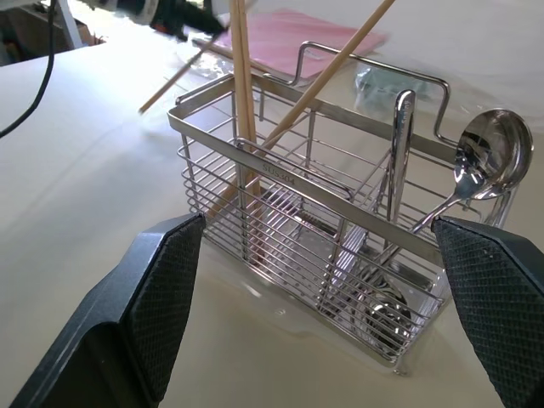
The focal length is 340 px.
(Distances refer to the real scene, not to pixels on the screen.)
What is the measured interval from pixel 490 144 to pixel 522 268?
0.138 metres

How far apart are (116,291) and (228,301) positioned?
0.236 m

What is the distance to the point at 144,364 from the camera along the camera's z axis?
61mm

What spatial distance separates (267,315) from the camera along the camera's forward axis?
0.278 m

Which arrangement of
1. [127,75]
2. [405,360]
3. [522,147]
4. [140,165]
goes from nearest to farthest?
1. [522,147]
2. [405,360]
3. [140,165]
4. [127,75]

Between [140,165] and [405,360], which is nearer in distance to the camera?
[405,360]

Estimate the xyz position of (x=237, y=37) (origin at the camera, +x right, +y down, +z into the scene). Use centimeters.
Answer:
(-2.3, -13.0, 26.2)

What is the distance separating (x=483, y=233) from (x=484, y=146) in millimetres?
123

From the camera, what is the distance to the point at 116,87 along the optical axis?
58.3cm

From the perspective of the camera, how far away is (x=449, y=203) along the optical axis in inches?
7.57

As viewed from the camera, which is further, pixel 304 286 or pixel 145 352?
pixel 304 286

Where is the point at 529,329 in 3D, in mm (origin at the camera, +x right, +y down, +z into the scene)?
(49, 24, 62)

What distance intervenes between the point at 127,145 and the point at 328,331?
1.162 ft

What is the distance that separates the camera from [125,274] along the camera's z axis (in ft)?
0.215

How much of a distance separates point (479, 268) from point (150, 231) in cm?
7.9

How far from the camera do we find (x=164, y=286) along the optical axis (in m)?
0.070

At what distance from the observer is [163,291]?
6.9cm

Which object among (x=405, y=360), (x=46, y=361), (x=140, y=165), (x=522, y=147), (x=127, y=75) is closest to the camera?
(x=46, y=361)

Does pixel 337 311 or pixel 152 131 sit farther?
pixel 152 131

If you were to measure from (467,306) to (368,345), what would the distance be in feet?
0.657

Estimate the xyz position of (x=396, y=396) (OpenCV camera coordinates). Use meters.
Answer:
(0.091, 0.136, 0.232)

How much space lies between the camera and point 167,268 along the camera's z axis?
72mm

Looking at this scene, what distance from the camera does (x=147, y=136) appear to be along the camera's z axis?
47.5 cm
